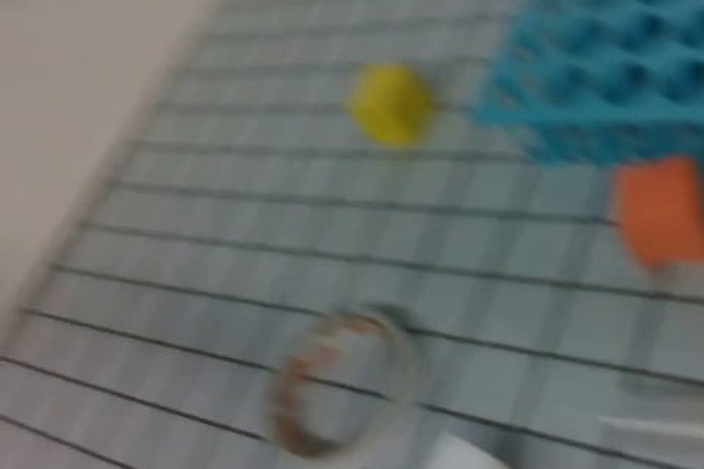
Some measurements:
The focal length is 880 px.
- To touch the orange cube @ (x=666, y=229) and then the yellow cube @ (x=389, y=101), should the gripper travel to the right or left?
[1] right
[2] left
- 2
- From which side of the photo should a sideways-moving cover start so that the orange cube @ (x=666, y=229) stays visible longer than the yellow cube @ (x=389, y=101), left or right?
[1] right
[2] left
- 2
